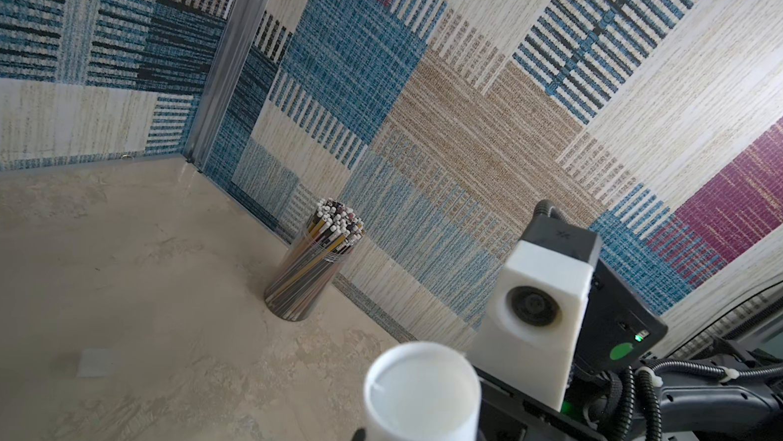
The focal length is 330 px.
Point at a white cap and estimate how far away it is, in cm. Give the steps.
Pixel: (423, 388)
Opposite edges: (366, 429), (476, 432)
Apparent size = sqrt((476 - 366)^2 + (432 - 429)^2) = 110 px
Real size ≈ 2.1 cm
Depth = focal length * real size / apparent size = 330 * 2.1 / 110 = 6.3 cm
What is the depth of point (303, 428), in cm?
44.4
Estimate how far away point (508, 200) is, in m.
0.61
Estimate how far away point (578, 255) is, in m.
0.13
